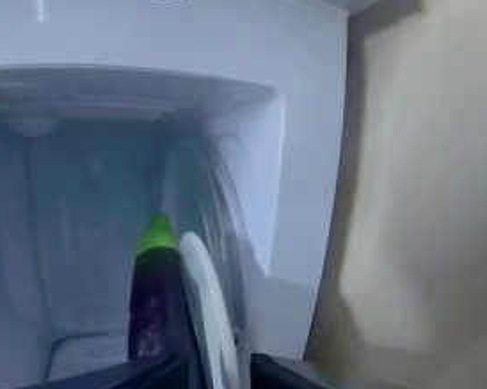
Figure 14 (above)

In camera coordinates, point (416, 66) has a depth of 96 mm.
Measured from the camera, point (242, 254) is 132 mm away.
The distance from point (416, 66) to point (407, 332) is 106 mm.
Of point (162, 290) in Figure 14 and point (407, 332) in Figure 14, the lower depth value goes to point (407, 332) in Figure 14.
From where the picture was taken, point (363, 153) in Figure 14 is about 122 mm away.
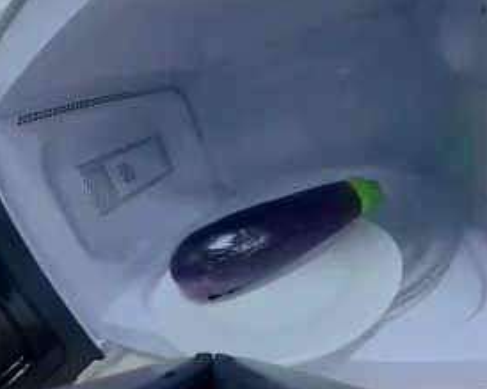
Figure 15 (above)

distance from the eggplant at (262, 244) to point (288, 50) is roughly 251 mm
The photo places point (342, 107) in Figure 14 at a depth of 112 mm.
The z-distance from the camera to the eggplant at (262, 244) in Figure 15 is 166 mm.
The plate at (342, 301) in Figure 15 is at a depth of 147 mm.
